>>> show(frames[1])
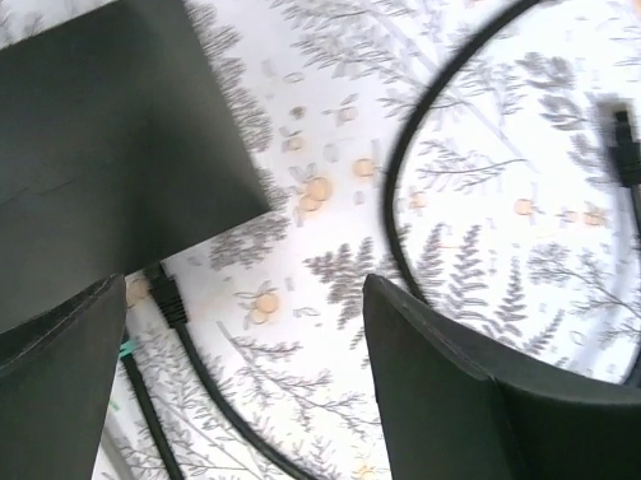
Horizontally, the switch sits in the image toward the left.
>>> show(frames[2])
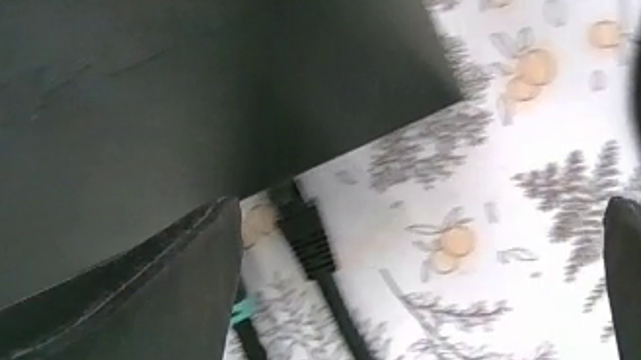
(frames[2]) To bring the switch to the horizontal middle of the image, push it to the right.
